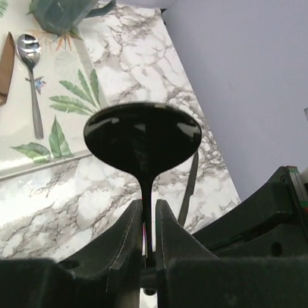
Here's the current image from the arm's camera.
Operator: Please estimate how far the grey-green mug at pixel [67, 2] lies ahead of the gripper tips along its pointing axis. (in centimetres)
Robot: Something like 39.8 centimetres.
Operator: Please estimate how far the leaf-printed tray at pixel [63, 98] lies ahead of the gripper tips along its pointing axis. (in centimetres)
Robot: Something like 32.2 centimetres.
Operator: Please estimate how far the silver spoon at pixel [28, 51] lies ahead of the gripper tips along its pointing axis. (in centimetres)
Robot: Something like 34.5 centimetres.
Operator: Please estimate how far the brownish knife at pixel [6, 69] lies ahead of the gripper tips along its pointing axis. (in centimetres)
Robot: Something like 30.4 centimetres.
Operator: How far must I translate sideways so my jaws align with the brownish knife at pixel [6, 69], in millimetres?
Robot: 221 millimetres to the left or so.
